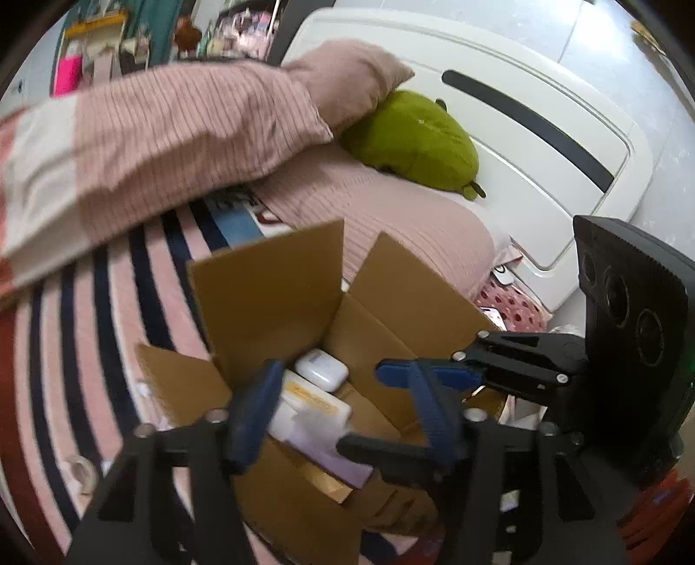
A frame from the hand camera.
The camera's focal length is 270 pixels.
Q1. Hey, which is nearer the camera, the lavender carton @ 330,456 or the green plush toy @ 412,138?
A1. the lavender carton

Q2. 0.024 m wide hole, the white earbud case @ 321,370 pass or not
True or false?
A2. false

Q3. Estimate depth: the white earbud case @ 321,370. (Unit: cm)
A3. 27.2 cm

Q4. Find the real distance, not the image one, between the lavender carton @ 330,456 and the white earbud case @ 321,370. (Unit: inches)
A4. 3.7 in

